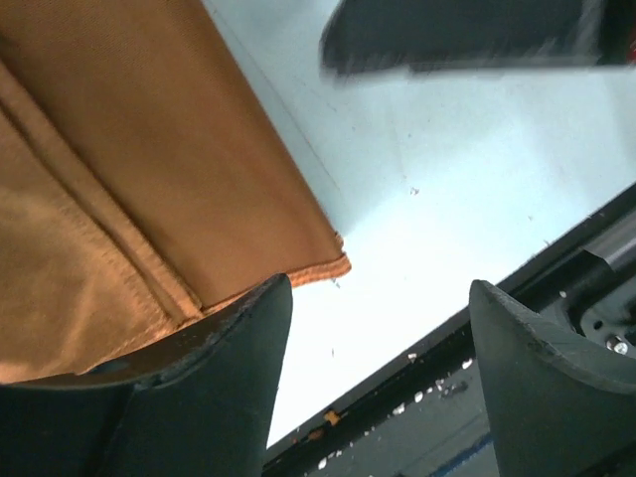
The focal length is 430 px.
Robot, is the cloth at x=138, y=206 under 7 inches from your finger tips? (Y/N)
Y
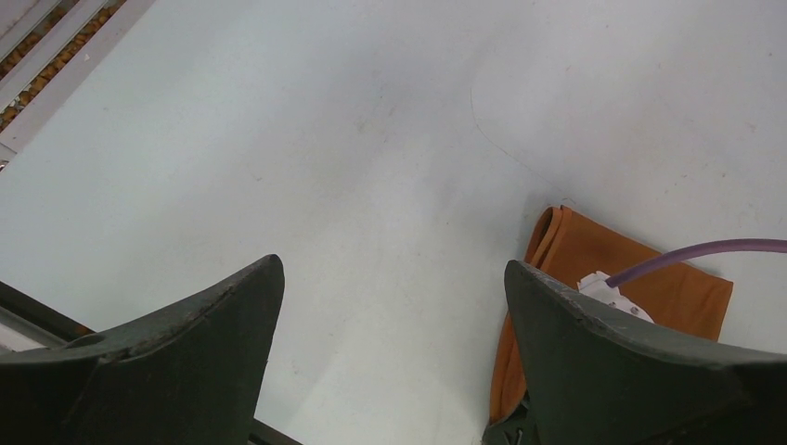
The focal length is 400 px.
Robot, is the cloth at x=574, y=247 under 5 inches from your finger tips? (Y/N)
N
